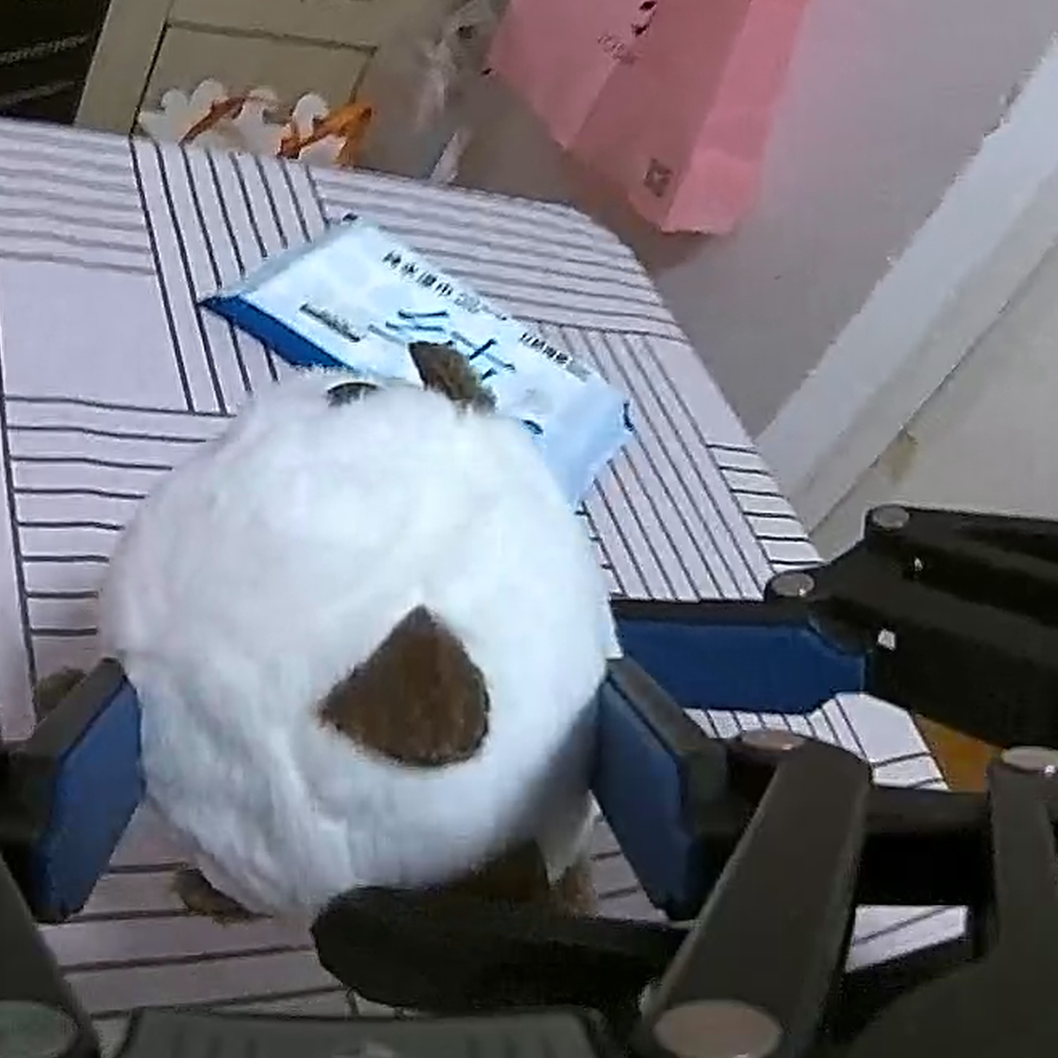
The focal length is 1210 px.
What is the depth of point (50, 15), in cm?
90.1
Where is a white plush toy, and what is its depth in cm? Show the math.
Location: (354, 615)
Edge pixels: (140, 699), (601, 583)
Size in the image = √((601 − 140)² + (699 − 583)²) = 475 px
Real size ≈ 5.8 cm
Distance = focal length × real size ÷ size in the image = 1210 × 5.8 ÷ 475 = 14.8 cm
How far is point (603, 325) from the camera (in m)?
0.465
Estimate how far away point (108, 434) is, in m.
0.323
